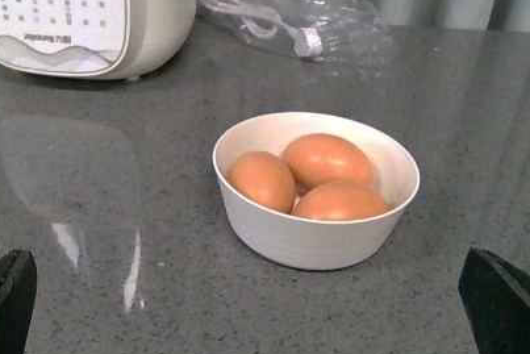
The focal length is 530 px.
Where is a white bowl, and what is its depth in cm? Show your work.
Position in the image: (297, 242)
Edges: (221, 190), (416, 190)
Size in the image = 416 - 221 = 195 px
True size ≈ 10.6 cm
Depth = focal length * true size / size in the image = 530 * 10.6 / 195 = 28.8 cm
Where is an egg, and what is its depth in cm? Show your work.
Position in the image: (261, 177)
Edges: (232, 164), (295, 192)
Size in the image = sqrt((295 - 232)^2 + (192 - 164)^2) = 69 px
True size ≈ 4.0 cm
Depth = focal length * true size / size in the image = 530 * 4.0 / 69 = 30.7 cm
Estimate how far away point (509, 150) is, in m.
0.409
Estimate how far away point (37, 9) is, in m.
0.444
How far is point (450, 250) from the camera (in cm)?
30.8
